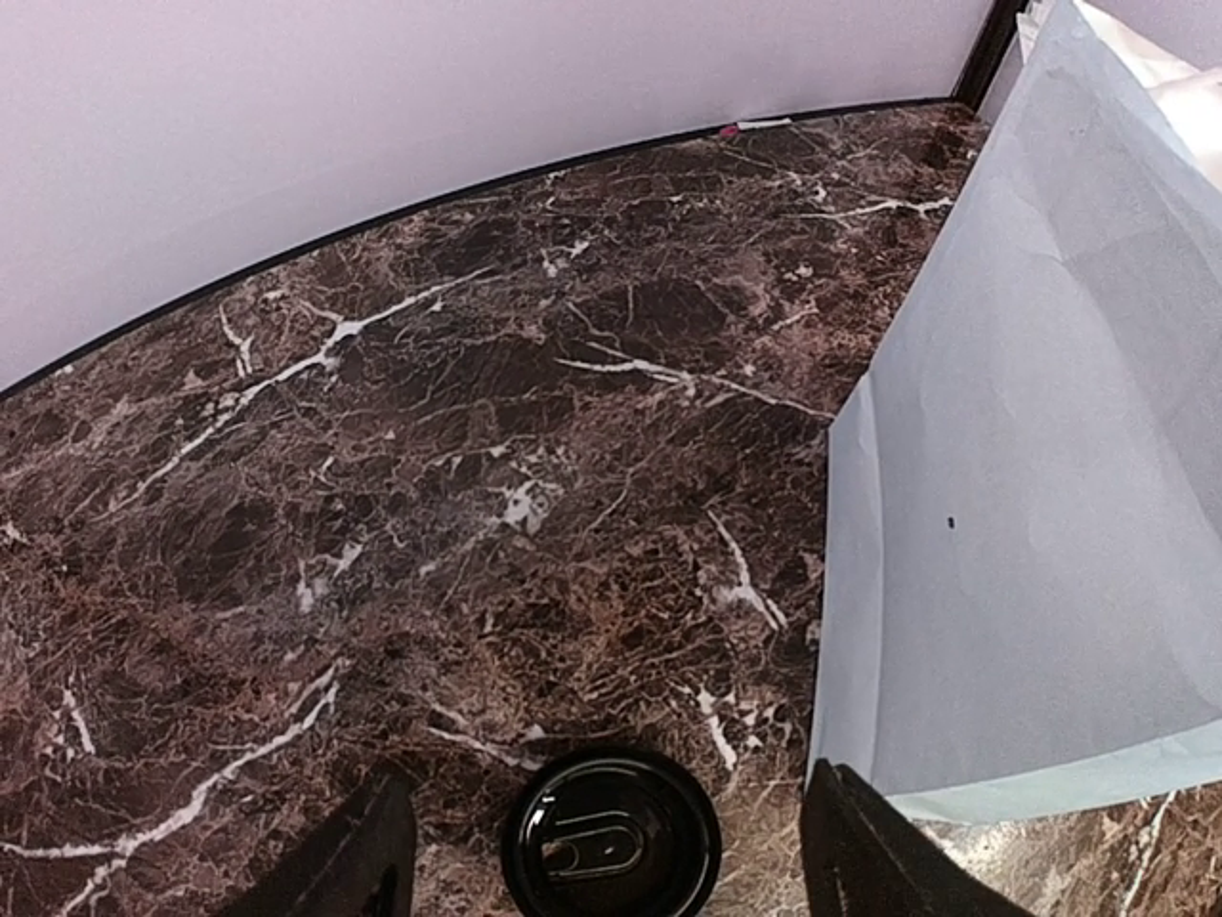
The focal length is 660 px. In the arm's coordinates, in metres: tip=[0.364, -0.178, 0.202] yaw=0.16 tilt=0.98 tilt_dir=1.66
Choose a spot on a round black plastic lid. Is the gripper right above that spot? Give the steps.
Round black plastic lid: pixel (613, 835)
Where the gripper would land: (567, 820)
Offset right in the picture ≈ 0.020 m
Offset up in the picture ≈ -0.007 m
Picture right, in the arm's axes = (cos(yaw), sin(yaw)) = (cos(0.16), sin(0.16)) = (0.987, 0.159)
Picture up, in the arm's axes = (-sin(yaw), cos(yaw)) = (-0.159, 0.987)
Move = offset right * picture right + offset up * picture up = 0.020 * (0.987, 0.159) + (-0.007) * (-0.159, 0.987) = (0.021, -0.004) m
Target = tip + move = (0.364, -0.178) + (0.021, -0.004) = (0.385, -0.182) m
Distance to move = sqrt(0.021^2 + (-0.004)^2) = 0.021 m
Lined up (within 0.02 m)? 0.021 >= 0.02, so no
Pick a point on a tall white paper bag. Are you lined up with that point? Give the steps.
Tall white paper bag: pixel (1020, 658)
Where the gripper would land: (567, 820)
Offset right in the picture ≈ 0.114 m
Offset up in the picture ≈ 0.028 m
Picture right, in the arm's axes = (cos(yaw), sin(yaw)) = (cos(0.16), sin(0.16)) = (0.987, 0.159)
Picture up, in the arm's axes = (-sin(yaw), cos(yaw)) = (-0.159, 0.987)
Move = offset right * picture right + offset up * picture up = 0.114 * (0.987, 0.159) + 0.028 * (-0.159, 0.987) = (0.108, 0.046) m
Target = tip + move = (0.364, -0.178) + (0.108, 0.046) = (0.472, -0.132) m
Distance to move = sqrt(0.108^2 + 0.046^2) = 0.117 m
Lined up (within 0.02 m)? 0.117 >= 0.02, so no
